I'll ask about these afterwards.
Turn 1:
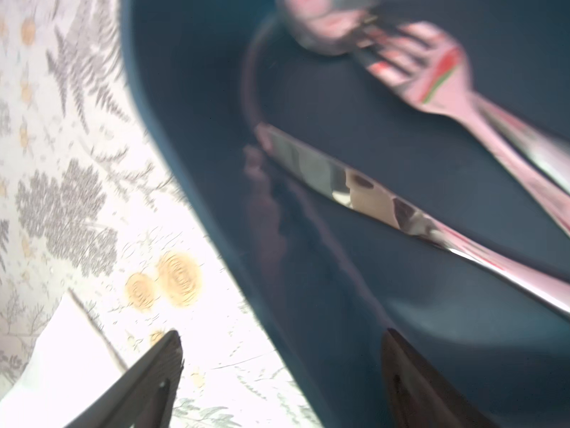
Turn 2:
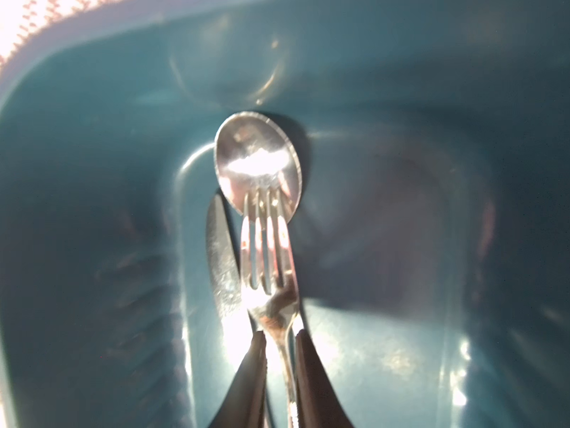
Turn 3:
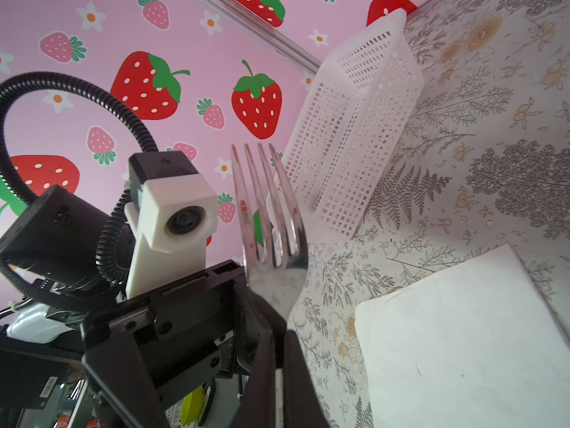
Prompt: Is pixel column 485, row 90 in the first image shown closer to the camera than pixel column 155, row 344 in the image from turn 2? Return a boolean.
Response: True

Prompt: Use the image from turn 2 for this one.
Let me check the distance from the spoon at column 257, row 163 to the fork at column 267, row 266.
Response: 44 mm

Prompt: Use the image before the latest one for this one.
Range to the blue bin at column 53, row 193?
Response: 71 mm

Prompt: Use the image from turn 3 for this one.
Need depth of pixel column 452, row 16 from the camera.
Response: 370 mm

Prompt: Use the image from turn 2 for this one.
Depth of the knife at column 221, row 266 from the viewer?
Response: 118 mm

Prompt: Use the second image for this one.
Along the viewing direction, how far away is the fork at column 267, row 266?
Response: 110 mm

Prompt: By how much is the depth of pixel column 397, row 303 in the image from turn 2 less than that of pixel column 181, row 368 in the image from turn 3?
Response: 59 mm

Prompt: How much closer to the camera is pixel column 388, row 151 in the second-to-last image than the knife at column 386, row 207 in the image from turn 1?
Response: 26 mm

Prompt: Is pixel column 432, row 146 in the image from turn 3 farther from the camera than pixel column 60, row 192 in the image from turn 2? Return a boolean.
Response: True

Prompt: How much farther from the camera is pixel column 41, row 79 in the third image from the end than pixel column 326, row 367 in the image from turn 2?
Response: 71 mm

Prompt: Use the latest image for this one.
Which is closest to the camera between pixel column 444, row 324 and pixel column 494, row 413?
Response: Pixel column 494, row 413

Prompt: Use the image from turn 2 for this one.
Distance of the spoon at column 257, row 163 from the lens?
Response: 99 mm

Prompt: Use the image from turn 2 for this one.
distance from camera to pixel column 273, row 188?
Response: 100 mm

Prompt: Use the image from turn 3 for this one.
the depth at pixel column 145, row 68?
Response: 651 mm

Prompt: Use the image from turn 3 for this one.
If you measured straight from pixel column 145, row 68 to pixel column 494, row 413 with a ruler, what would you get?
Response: 892 mm

